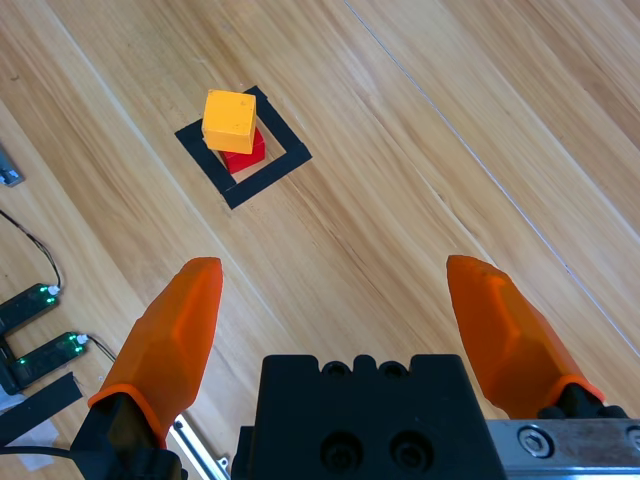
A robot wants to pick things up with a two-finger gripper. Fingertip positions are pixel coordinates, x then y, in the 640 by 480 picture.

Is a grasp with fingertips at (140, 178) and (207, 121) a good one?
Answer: No

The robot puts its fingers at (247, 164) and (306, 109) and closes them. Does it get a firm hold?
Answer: No

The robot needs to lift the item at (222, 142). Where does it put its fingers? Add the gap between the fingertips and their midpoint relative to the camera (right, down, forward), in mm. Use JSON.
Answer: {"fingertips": [[197, 125], [266, 135]], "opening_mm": 62, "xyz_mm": [-81, -108, 359]}

